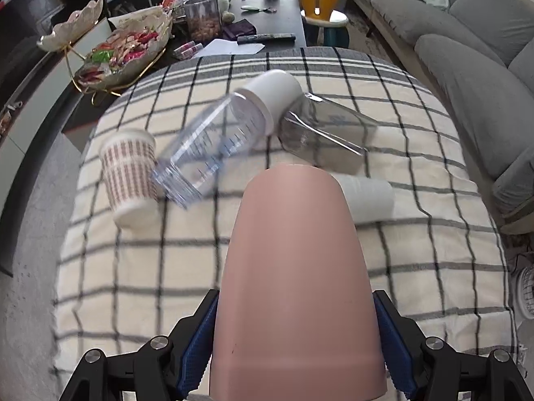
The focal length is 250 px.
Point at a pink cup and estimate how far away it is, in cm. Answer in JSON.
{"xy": [294, 279], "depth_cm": 8.5}
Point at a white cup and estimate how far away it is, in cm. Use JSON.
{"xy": [367, 198], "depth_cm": 21.8}
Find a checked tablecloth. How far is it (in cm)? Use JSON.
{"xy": [420, 238], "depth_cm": 24.6}
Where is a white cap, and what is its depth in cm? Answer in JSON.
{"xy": [277, 95], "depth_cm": 23.9}
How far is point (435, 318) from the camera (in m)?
0.216
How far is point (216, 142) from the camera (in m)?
0.224
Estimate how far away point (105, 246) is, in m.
0.228
